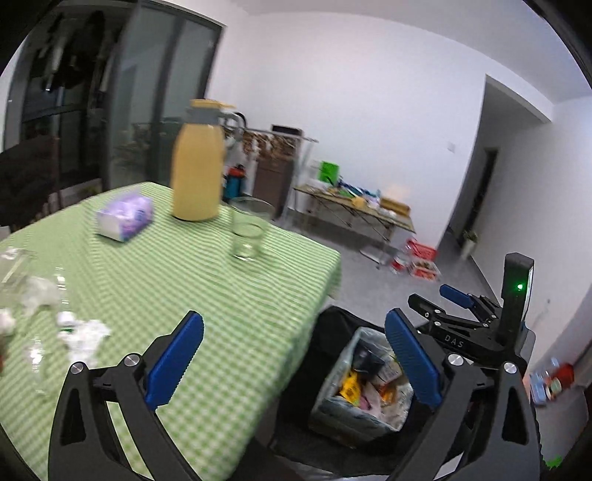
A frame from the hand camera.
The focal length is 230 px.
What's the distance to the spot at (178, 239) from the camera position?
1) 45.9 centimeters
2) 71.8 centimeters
1
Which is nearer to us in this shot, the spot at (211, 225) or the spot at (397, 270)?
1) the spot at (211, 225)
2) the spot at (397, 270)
1
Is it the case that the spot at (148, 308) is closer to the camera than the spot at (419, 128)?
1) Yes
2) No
1
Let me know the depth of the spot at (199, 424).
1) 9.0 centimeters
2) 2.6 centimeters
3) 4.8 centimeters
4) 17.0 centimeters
4
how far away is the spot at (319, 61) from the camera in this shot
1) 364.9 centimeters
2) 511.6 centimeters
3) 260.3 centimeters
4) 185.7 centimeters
4
